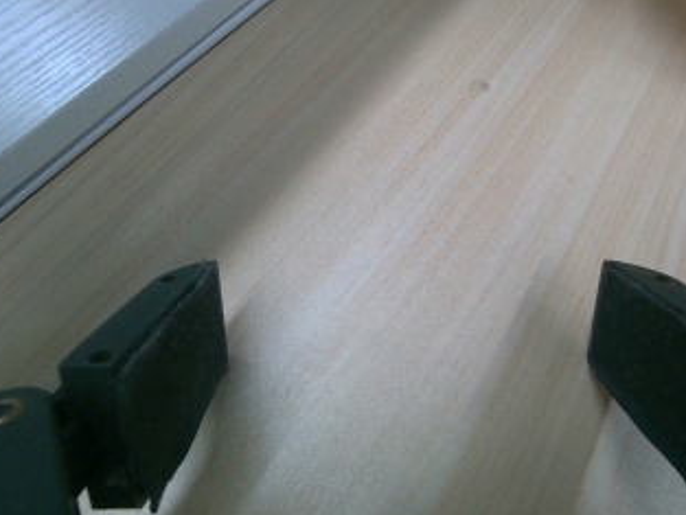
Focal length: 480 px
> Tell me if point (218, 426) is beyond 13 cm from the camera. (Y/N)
N
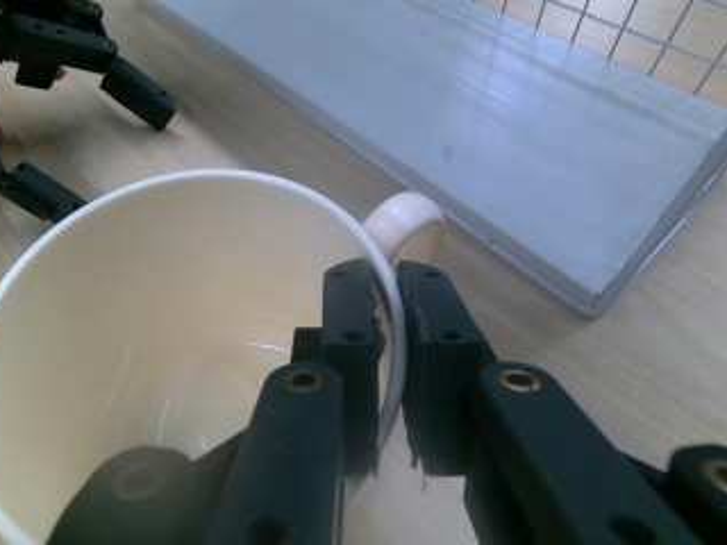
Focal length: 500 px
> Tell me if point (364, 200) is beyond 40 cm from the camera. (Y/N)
N
